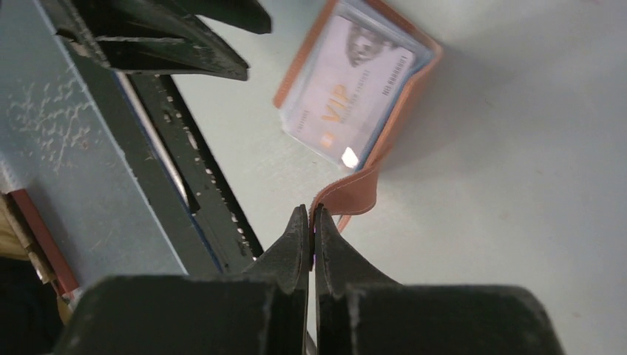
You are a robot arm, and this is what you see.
> Estimate how far from the lens the spot at pixel (543, 61) is. (in cm)
16.8 cm
> In terms of distance to the camera, which is greater: the spot at pixel (321, 102) or the spot at pixel (545, 136)?
The spot at pixel (321, 102)
> Which lies at the greater depth: the spot at pixel (236, 108) or the spot at pixel (341, 86)?
The spot at pixel (236, 108)
> How far back from the lens is the spot at pixel (398, 308)? (in cm)
3.1 cm
> i need the depth for the spot at pixel (452, 221)
(in cm)
21.7 cm
